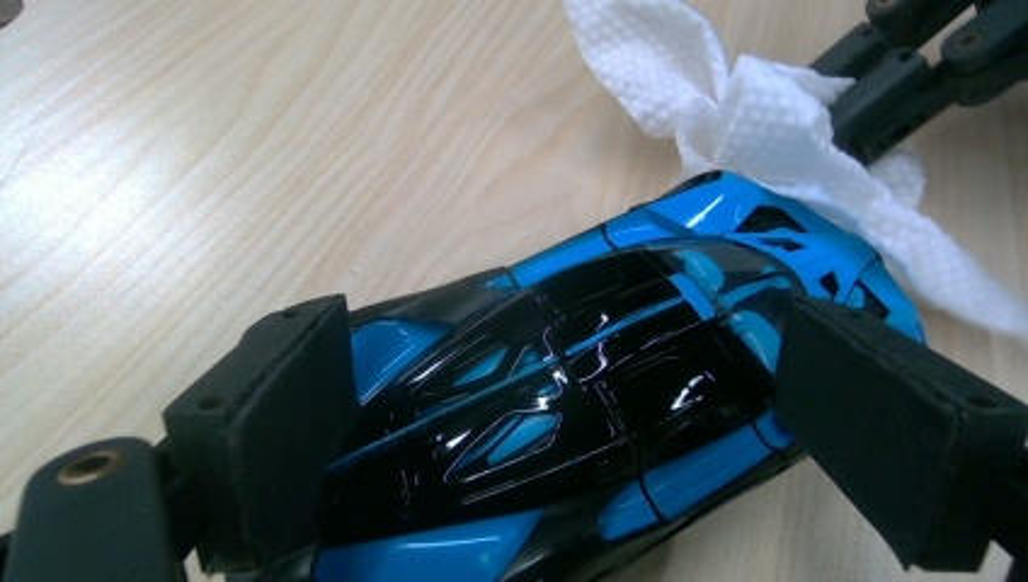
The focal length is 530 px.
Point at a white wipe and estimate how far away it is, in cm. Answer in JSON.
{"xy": [743, 115], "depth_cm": 12.7}
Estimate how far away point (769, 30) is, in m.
0.218
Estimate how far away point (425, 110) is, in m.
0.189
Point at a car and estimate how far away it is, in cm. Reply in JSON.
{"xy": [568, 423], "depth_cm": 9.1}
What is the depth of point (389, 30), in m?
0.219
